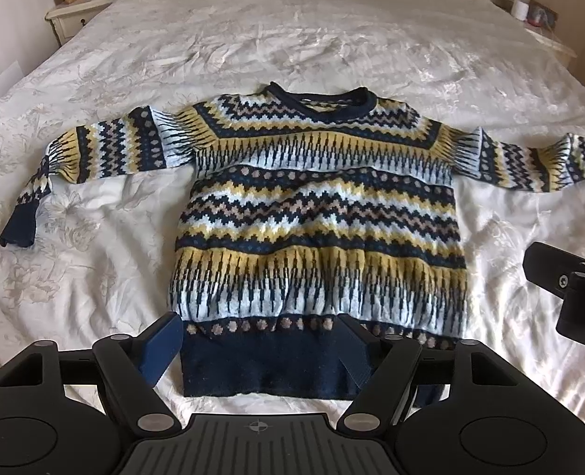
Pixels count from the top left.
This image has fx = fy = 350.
Query: how far is the small knitted sweater at pixel x=318, y=227 from pixel x=311, y=267 in real life
Give it in centimetres. No need to be exact. Format: JSON
Result: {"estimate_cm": 5}
Query: i need the depth for the small knitted sweater at pixel x=318, y=227
Give it in centimetres. No need to be exact. Format: JSON
Result: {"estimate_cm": 41}
Query: How far is it from the navy hem at pixel x=266, y=371 over to pixel x=294, y=55 (centimetres)? No need to be exact. Format: JSON
Result: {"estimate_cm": 63}
Query: Does the navy hem at pixel x=266, y=371 lie farther from the camera than pixel x=294, y=55? Format: JSON
Result: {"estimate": false}
Query: does the camera sit more than 5 cm from pixel x=12, y=374
Format: JSON
Result: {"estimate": true}
Query: does pixel x=411, y=217 exceed 80 cm in distance from the camera
Format: JSON
Result: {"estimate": false}
